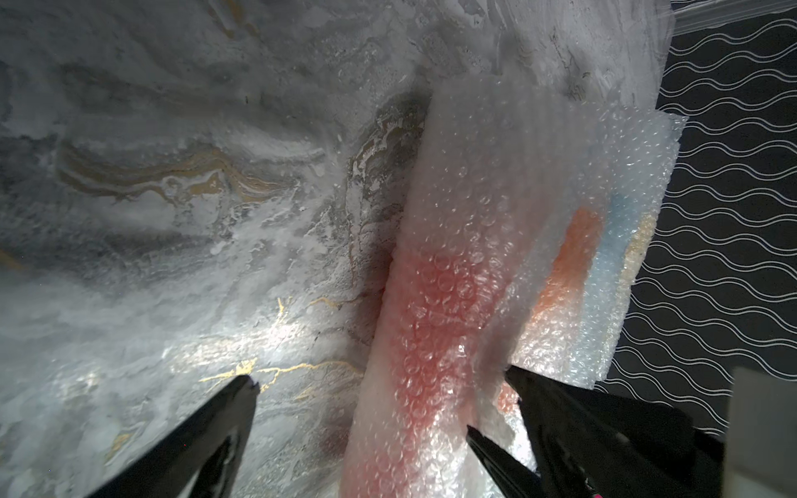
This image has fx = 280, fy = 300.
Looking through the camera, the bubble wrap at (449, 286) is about 161mm away.
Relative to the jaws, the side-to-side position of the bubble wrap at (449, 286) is 33mm to the right.
